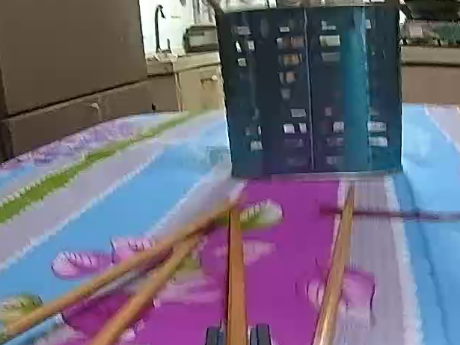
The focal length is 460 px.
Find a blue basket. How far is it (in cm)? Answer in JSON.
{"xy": [312, 78], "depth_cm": 34.0}
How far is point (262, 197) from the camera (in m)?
0.336
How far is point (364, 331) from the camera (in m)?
0.174
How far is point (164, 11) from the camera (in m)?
2.771
